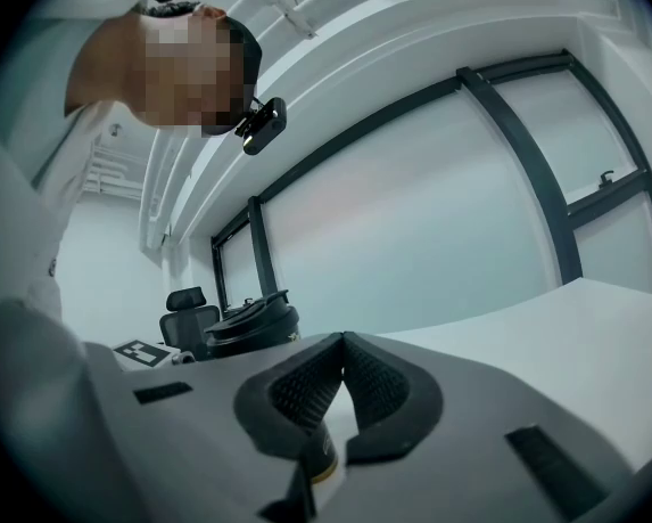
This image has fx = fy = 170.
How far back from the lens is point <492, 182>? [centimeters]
about 51.6cm
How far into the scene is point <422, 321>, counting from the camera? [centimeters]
about 73.7cm
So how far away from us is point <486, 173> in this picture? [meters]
about 0.526m
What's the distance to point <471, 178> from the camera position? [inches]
about 22.4in
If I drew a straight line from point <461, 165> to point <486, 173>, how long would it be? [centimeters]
about 12.3cm
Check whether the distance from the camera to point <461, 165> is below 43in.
yes
